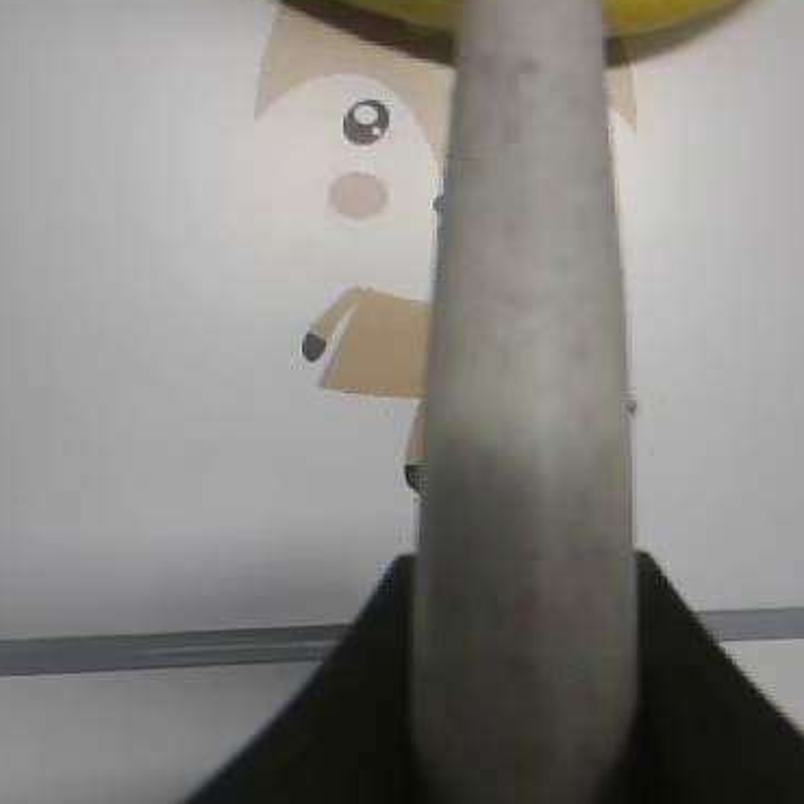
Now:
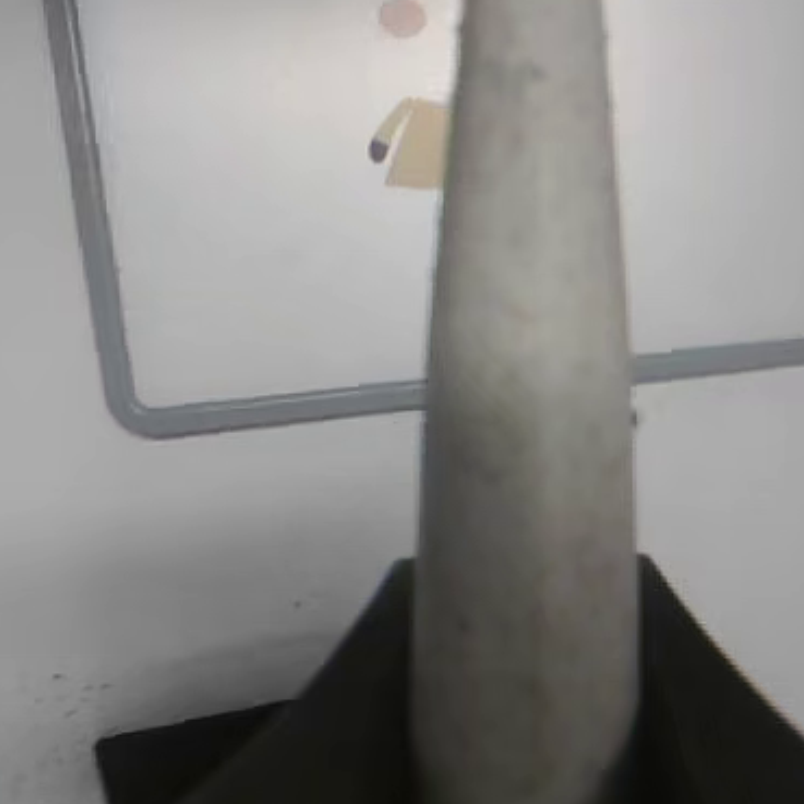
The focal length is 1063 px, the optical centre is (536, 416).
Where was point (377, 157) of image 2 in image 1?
[311, 355]
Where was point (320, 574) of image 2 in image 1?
out of view
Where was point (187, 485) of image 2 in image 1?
[33, 736]
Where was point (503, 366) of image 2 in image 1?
moved
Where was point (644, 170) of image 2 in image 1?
[635, 393]
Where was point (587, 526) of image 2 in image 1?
moved
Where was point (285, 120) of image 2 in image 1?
[203, 304]
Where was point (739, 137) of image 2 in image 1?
[754, 364]
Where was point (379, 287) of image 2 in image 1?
[297, 511]
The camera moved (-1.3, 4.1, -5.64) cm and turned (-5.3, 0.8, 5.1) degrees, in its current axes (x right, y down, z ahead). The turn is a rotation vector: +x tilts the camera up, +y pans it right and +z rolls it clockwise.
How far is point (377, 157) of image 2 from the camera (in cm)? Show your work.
Match in image 1: (311, 355)
Lens distortion: small
Without the rotation = (311, 355) rotated by (5.3, -0.8, -5.1) degrees = (284, 277)
Disparity in y = 277 - 157 = 120 px
Pixels from centre = 277 - 416 = -139 px
Depth = (focal length * move down - pixels from centre * move ahead) / disparity = (1063 * 4.1 - (-139) * (-5.64)) / 120 = (4358.3 - 783.96) / 120 = 3574.34 / 120 = 29.8 cm
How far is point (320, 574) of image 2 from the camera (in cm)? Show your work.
Match in image 1: out of view, so can't triangulate
Depth ≈ 31.8 cm
